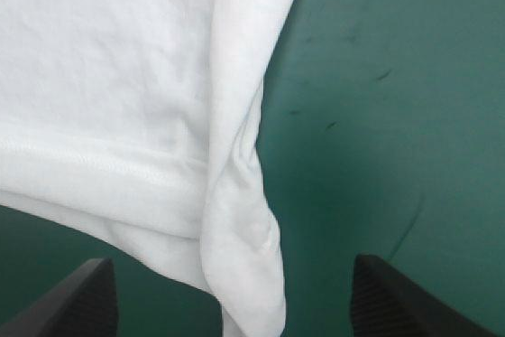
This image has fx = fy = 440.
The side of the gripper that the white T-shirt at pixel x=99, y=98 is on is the left.
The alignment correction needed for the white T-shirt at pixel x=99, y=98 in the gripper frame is 6.7 cm left and 2.6 cm up.
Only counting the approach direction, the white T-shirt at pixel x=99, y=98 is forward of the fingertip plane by 13.0 cm.
